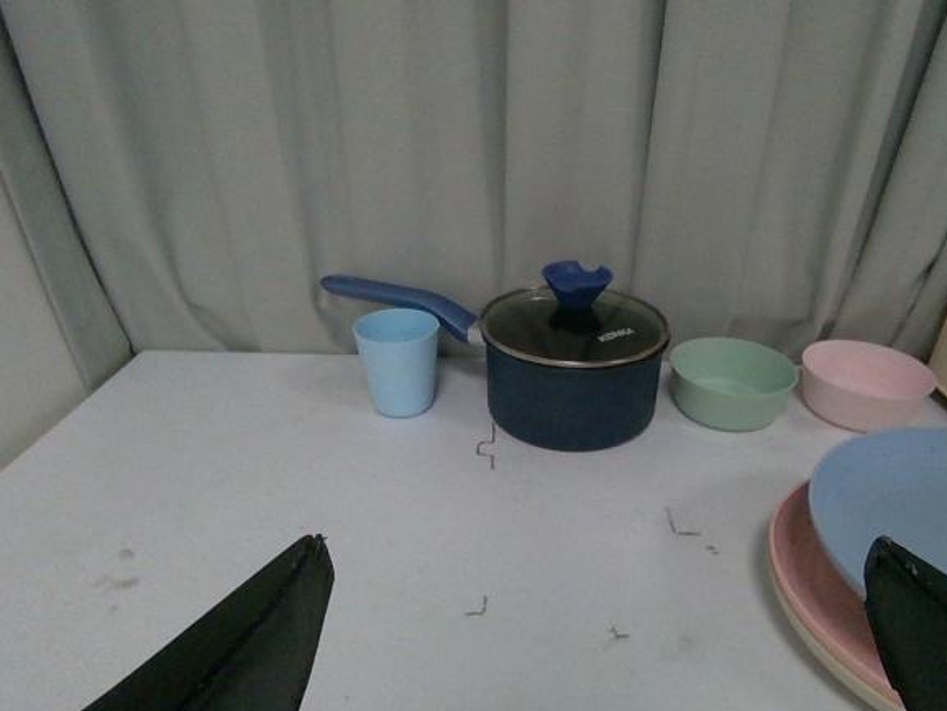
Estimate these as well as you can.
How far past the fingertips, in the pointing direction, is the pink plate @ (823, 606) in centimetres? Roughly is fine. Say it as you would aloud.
twenty-one centimetres
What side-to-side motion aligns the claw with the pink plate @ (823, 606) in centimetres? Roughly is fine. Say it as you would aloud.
eighteen centimetres to the right
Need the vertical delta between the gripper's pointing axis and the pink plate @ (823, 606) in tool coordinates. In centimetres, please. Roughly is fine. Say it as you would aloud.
twenty-four centimetres down
